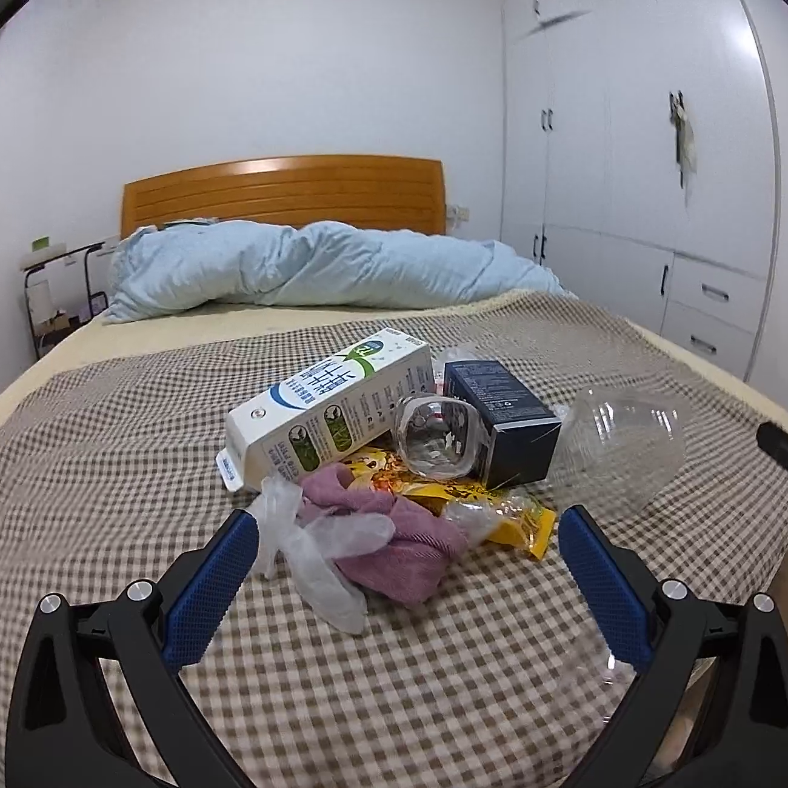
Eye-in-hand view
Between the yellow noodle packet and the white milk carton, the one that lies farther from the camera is the white milk carton.
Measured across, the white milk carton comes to 9.2 cm.
